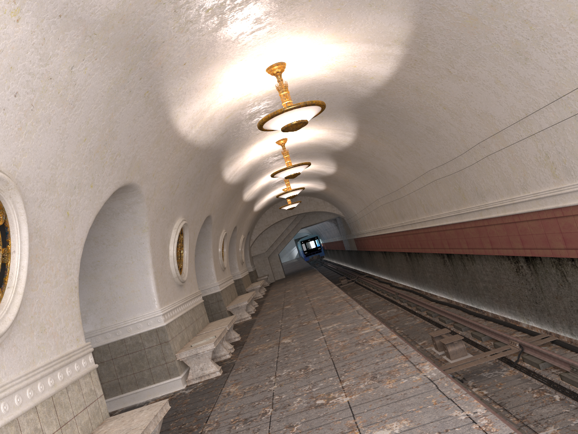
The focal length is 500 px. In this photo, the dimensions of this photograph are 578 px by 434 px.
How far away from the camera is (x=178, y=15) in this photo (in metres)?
4.56

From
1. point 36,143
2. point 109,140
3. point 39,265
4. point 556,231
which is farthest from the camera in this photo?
point 556,231

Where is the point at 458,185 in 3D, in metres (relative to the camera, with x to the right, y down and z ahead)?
(3.20, -0.60, 9.43)

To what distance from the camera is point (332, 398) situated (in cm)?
485

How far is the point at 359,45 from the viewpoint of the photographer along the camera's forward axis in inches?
263

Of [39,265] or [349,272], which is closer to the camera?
[39,265]

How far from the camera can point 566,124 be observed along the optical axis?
5562mm

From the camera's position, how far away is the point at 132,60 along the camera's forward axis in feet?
15.0

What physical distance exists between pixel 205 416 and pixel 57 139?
3377 millimetres

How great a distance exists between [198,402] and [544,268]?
17.5 feet

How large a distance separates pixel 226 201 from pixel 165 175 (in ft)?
20.6

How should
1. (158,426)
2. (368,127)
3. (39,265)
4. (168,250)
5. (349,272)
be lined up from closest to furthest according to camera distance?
(39,265) → (158,426) → (168,250) → (368,127) → (349,272)

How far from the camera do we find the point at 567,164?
591 centimetres

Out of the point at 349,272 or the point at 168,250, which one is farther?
the point at 349,272

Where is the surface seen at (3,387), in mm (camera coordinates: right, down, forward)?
(-1923, 1148, 3366)

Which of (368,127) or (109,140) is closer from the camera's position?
(109,140)

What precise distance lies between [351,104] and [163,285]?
4.68 m

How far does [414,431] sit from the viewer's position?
357cm

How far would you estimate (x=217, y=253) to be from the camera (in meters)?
14.4

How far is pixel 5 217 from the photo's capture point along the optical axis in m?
3.59

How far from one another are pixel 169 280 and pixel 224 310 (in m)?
5.25

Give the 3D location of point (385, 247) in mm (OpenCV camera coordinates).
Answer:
(3640, 1163, 18930)

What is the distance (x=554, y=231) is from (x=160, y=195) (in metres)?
5.56
